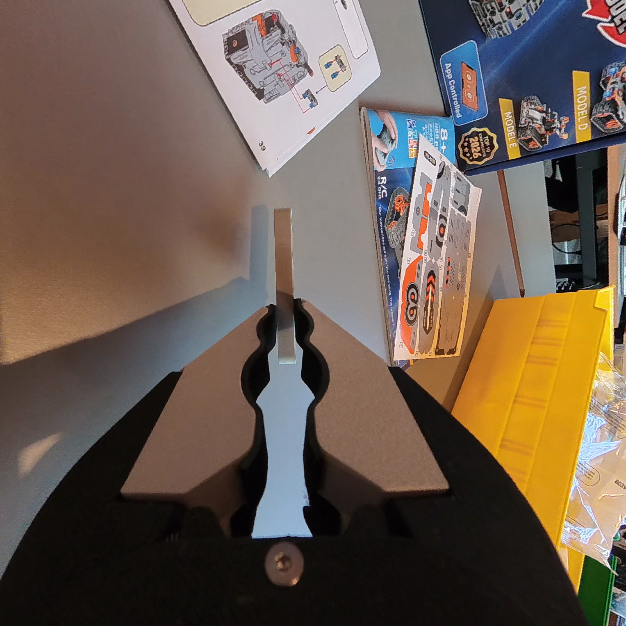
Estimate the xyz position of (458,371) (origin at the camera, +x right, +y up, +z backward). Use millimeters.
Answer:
(150, -64, -356)

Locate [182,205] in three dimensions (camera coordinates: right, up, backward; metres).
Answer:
(-0.055, 0.044, -0.136)

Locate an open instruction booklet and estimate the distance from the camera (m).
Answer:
(271, 47), 0.164 m

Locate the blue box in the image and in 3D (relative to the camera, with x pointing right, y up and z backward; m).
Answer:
(561, 39), at (0.153, 0.169, -0.232)

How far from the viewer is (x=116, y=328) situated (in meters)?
0.118

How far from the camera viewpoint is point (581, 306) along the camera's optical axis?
13.68 inches

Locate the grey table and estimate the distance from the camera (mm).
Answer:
(75, 154), 109 mm

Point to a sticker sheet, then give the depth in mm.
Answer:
(437, 265), 300 mm

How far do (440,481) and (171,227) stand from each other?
127mm

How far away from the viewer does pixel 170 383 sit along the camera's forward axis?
87mm

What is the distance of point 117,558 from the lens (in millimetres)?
49

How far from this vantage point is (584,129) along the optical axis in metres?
0.257

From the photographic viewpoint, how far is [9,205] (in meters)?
0.096

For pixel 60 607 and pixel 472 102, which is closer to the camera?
pixel 60 607

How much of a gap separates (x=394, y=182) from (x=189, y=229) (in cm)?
15.9

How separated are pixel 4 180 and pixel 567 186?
2.118m

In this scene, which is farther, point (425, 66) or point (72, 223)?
point (425, 66)

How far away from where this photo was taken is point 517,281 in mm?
484

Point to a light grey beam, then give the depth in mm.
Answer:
(283,256), 145 mm

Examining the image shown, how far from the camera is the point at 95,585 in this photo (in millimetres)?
43

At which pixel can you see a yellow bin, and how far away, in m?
(535,401), 0.307 m

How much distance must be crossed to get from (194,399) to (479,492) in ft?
0.219

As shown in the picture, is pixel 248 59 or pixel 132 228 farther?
pixel 248 59
